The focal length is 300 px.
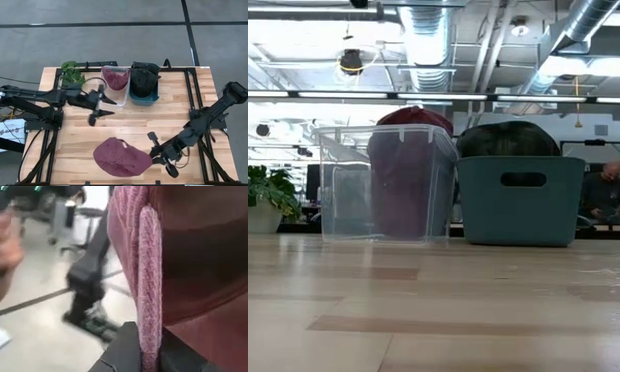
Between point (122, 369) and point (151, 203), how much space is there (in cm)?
4.5

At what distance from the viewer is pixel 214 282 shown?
0.507 feet

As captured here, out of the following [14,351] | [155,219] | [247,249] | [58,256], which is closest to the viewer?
[155,219]

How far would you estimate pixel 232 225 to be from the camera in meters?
0.153

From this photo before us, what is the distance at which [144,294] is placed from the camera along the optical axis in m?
0.084

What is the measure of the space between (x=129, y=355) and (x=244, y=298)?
0.094 meters

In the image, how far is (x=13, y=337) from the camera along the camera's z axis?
202.1 centimetres

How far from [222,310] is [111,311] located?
8.420 ft

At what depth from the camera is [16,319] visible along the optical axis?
223.4 centimetres

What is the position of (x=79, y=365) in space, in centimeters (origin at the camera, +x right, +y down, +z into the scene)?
(-28.6, 56.2, 191.3)

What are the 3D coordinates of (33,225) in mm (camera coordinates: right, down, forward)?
(-1492, -874, 4898)

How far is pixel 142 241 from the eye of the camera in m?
0.083

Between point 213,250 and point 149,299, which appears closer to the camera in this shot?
point 149,299

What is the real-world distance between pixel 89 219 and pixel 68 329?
2.133m

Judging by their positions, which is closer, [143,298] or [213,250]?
[143,298]

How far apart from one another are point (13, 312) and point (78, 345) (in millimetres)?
623

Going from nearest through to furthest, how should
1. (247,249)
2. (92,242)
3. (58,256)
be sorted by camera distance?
1. (247,249)
2. (92,242)
3. (58,256)

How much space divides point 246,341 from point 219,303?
22 mm

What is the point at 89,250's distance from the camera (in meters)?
0.709

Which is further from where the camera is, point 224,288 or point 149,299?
point 224,288

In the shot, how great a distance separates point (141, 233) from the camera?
83 millimetres

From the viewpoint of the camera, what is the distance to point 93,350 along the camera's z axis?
2.112m

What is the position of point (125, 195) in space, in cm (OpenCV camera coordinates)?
(0.1, -2.5, 8.8)
